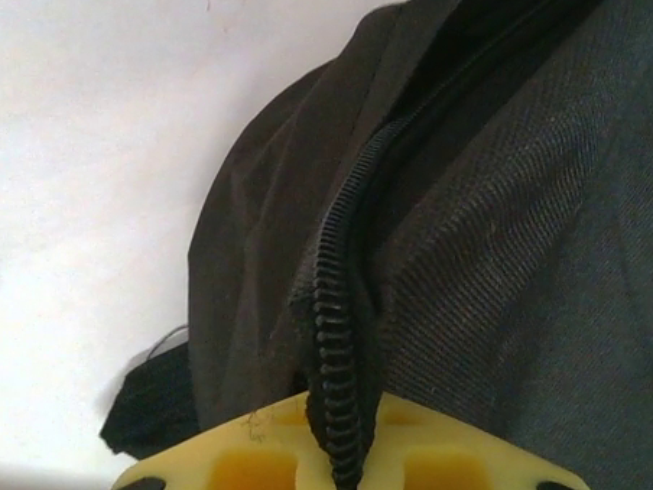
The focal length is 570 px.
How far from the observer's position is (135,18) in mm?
231

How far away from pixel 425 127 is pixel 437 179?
10mm

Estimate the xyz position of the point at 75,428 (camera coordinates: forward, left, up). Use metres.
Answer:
(0.217, 0.093, -0.068)

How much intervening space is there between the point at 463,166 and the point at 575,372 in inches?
3.19

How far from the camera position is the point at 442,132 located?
11.3 centimetres

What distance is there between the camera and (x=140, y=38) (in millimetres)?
231

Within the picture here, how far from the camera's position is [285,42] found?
23.9 cm

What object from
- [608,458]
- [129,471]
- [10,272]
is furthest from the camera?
[10,272]

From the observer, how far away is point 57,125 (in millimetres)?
224

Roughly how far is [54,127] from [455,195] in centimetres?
18.0

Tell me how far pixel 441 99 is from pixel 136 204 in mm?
151

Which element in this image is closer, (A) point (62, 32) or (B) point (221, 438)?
(B) point (221, 438)

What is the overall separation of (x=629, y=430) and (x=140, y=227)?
0.182 metres

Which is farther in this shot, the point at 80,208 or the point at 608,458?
the point at 80,208

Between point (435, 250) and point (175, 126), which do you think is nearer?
point (435, 250)

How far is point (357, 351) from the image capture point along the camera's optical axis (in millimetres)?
75

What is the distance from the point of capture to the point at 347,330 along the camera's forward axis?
0.074 m

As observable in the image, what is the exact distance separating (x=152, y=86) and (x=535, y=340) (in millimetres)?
174

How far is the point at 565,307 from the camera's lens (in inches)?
6.16

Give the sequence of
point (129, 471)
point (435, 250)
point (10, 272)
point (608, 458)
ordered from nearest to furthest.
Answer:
point (129, 471) → point (435, 250) → point (608, 458) → point (10, 272)

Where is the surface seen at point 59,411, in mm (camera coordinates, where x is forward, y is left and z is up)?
(216, 99, -62)

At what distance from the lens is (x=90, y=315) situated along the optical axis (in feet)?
0.723

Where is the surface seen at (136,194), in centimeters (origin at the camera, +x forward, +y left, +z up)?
(22.6, 7.5, 2.0)
